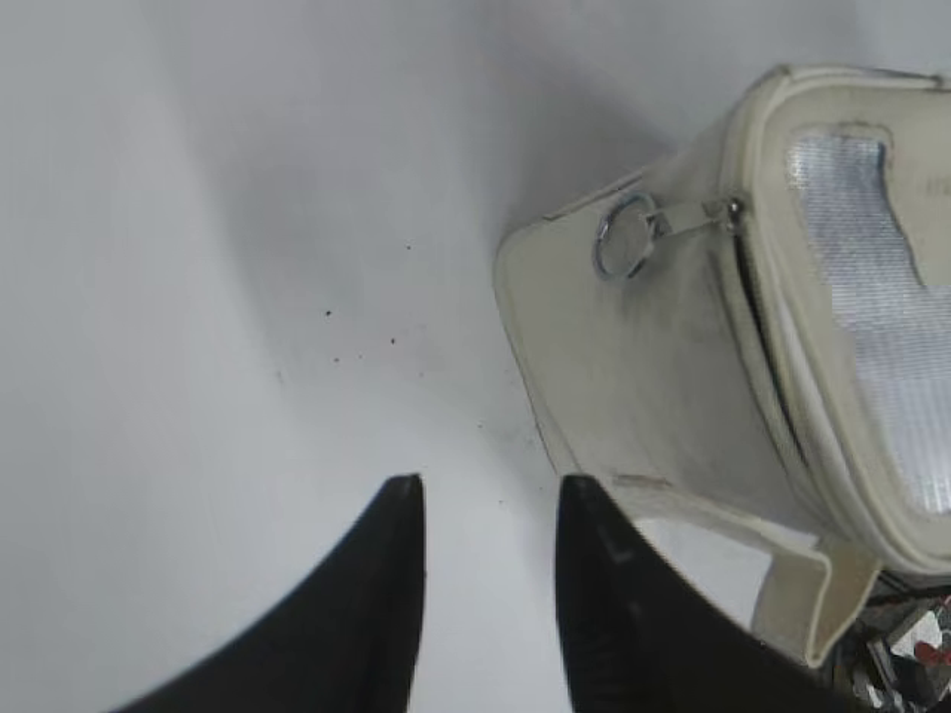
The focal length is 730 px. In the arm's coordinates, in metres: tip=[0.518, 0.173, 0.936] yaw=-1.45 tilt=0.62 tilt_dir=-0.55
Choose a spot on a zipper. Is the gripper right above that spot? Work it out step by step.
Zipper: at (749, 282)
Going straight down, the gripper lands at: (300, 467)
Offset right in the image ≈ 0.088 m
Offset up in the image ≈ 0.056 m
Image right, in the arm's axes = (cos(yaw), sin(yaw)) = (cos(-1.45), sin(-1.45)) = (0.121, -0.993)
Image up, in the arm's axes = (-sin(yaw), cos(yaw)) = (0.993, 0.121)
Move = offset right × image right + offset up × image up = 0.088 × (0.121, -0.993) + 0.056 × (0.993, 0.121) = (0.066, -0.081) m
Target = tip + move = (0.518, 0.173) + (0.066, -0.081) = (0.584, 0.092) m
Length of the move = √(0.066² + (-0.081)²) = 0.104 m
Lined up (within 0.02 m)? 0.104 ≥ 0.02, so no
